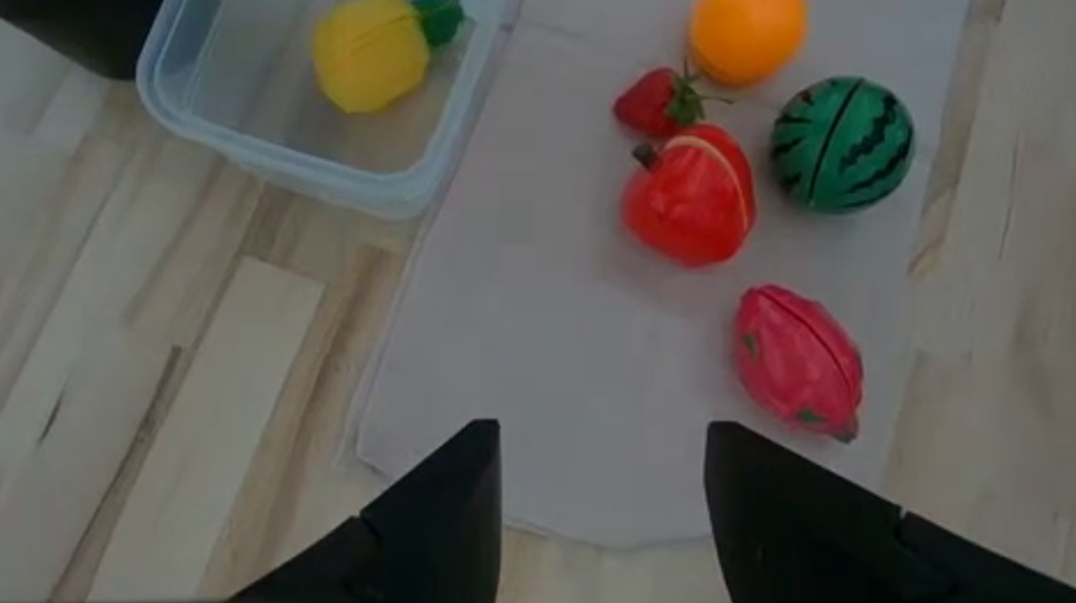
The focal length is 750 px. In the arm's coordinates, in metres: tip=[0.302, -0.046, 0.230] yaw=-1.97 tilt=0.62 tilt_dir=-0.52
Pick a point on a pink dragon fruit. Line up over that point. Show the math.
Pink dragon fruit: pixel (800, 357)
Spot straight below the gripper: (518, 510)
Offset right in the picture ~ 0.117 m
Offset up in the picture ~ 0.061 m
Picture right, in the arm's axes = (cos(yaw), sin(yaw)) = (cos(-1.97), sin(-1.97)) = (-0.389, -0.921)
Picture up, in the arm's axes = (-sin(yaw), cos(yaw)) = (0.921, -0.389)
Move = offset right * picture right + offset up * picture up = 0.117 * (-0.389, -0.921) + 0.061 * (0.921, -0.389) = (0.011, -0.131) m
Target = tip + move = (0.302, -0.046) + (0.011, -0.131) = (0.313, -0.177) m
Length of the move = sqrt(0.011**2 + (-0.131)**2) = 0.131 m
Lined up already (within 0.02 m)? 0.131 >= 0.02, so no
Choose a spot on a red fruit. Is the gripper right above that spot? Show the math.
Red fruit: pixel (694, 196)
Spot straight below the gripper: (518, 510)
Offset right in the picture ~ 0.072 m
Offset up in the picture ~ 0.131 m
Picture right, in the arm's axes = (cos(yaw), sin(yaw)) = (cos(-1.97), sin(-1.97)) = (-0.389, -0.921)
Picture up, in the arm's axes = (-sin(yaw), cos(yaw)) = (0.921, -0.389)
Move = offset right * picture right + offset up * picture up = 0.072 * (-0.389, -0.921) + 0.131 * (0.921, -0.389) = (0.093, -0.117) m
Target = tip + move = (0.302, -0.046) + (0.093, -0.117) = (0.395, -0.163) m
Length of the move = sqrt(0.093**2 + (-0.117)**2) = 0.149 m
Lined up (within 0.02 m)? 0.149 >= 0.02, so no
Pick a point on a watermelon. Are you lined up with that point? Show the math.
Watermelon: pixel (839, 141)
Spot straight below the gripper: (518, 510)
Offset right in the picture ~ 0.134 m
Offset up in the picture ~ 0.153 m
Picture right, in the arm's axes = (cos(yaw), sin(yaw)) = (cos(-1.97), sin(-1.97)) = (-0.389, -0.921)
Picture up, in the arm's axes = (-sin(yaw), cos(yaw)) = (0.921, -0.389)
Move = offset right * picture right + offset up * picture up = 0.134 * (-0.389, -0.921) + 0.153 * (0.921, -0.389) = (0.089, -0.183) m
Target = tip + move = (0.302, -0.046) + (0.089, -0.183) = (0.391, -0.229) m
Length of the move = sqrt(0.089**2 + (-0.183)**2) = 0.203 m
Lined up (within 0.02 m)? 0.203 >= 0.02, so no
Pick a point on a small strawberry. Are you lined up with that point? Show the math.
Small strawberry: pixel (655, 102)
Spot straight below the gripper: (518, 510)
Offset right in the picture ~ 0.062 m
Offset up in the picture ~ 0.188 m
Picture right, in the arm's axes = (cos(yaw), sin(yaw)) = (cos(-1.97), sin(-1.97)) = (-0.389, -0.921)
Picture up, in the arm's axes = (-sin(yaw), cos(yaw)) = (0.921, -0.389)
Move = offset right * picture right + offset up * picture up = 0.062 * (-0.389, -0.921) + 0.188 * (0.921, -0.389) = (0.149, -0.130) m
Target = tip + move = (0.302, -0.046) + (0.149, -0.130) = (0.451, -0.176) m
Length of the move = sqrt(0.149**2 + (-0.130)**2) = 0.198 m
Lined up (within 0.02 m)? 0.198 >= 0.02, so no
